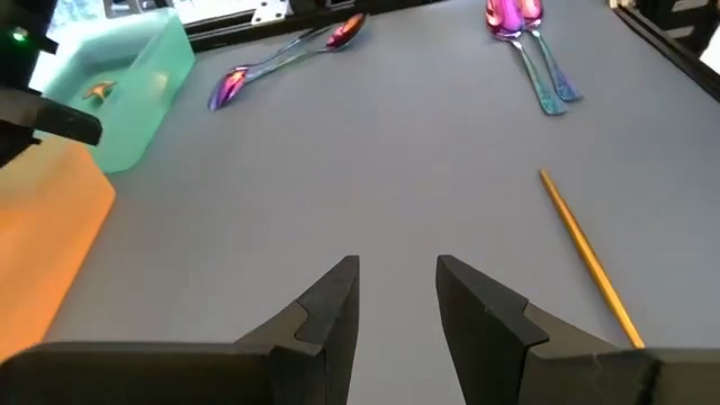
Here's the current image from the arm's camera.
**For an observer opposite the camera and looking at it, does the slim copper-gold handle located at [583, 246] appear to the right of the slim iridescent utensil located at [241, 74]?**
no

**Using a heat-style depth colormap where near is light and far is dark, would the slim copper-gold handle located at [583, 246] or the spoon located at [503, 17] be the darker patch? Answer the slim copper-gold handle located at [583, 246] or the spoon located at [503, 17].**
the spoon

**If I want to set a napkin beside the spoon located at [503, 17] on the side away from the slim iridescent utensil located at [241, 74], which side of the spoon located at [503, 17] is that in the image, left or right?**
right

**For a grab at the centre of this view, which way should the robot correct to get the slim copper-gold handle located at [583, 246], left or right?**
right

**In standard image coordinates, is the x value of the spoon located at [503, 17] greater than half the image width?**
yes

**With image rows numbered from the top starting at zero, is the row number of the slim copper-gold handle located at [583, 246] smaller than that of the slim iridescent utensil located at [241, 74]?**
no

